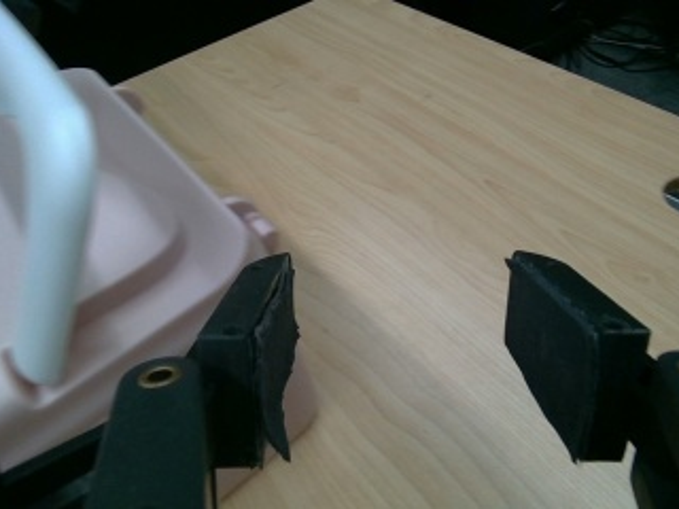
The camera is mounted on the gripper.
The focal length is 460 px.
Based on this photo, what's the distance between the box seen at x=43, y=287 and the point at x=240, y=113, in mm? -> 398 mm
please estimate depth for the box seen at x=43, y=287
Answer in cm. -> 12.7 cm
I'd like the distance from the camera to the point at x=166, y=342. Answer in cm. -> 15.0 cm
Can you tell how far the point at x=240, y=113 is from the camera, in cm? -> 49.2 cm
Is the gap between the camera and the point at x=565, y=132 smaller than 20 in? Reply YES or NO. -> YES
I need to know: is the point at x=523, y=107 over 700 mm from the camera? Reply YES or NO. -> NO
